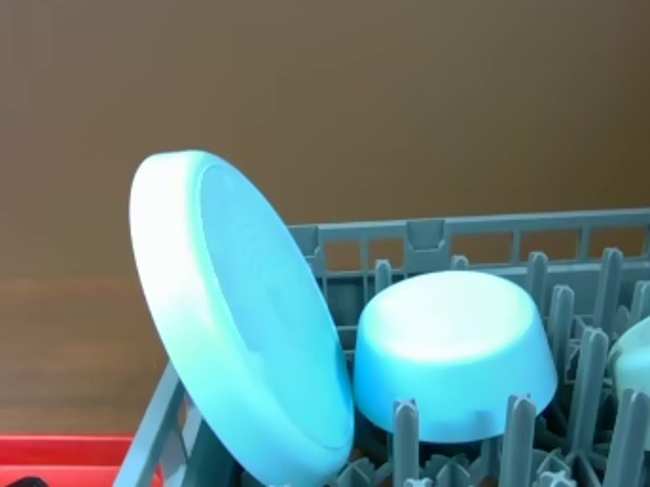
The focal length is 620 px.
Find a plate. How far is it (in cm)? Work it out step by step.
Location: (243, 315)
Edge pixels: (166, 153), (319, 486)
Span in pixels = √((319 − 166)² + (486 − 153)²) = 366 px
Actual span ≈ 16.1 cm
Depth = focal length × actual span / span in pixels = 620 × 16.1 / 366 = 27.3 cm
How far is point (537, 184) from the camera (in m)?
0.59
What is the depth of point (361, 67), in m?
0.55
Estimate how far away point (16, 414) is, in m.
0.45
